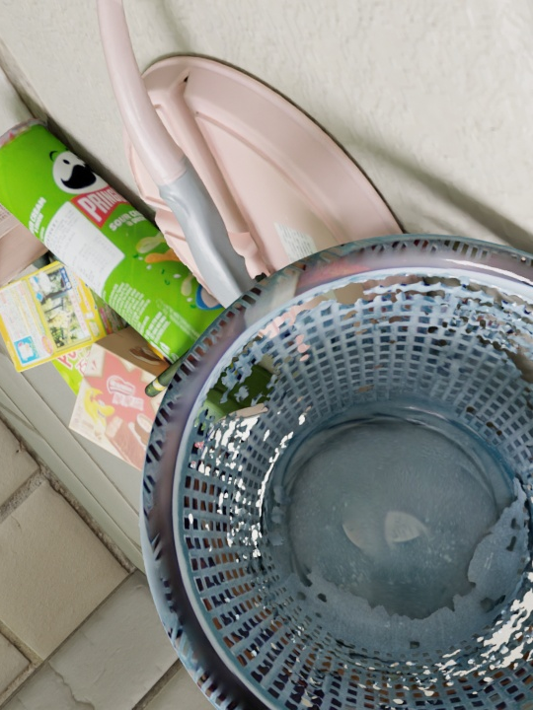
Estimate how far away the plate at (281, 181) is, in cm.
53.5
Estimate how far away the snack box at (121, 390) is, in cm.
83.5
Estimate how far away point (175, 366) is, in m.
0.759
